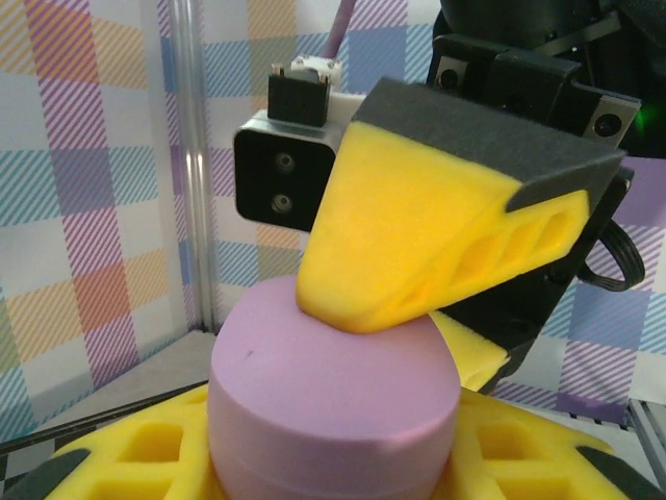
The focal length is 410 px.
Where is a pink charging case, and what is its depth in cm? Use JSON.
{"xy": [323, 411], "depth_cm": 5.0}
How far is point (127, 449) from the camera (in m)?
0.061
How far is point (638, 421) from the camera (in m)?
0.539
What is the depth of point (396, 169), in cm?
7.0
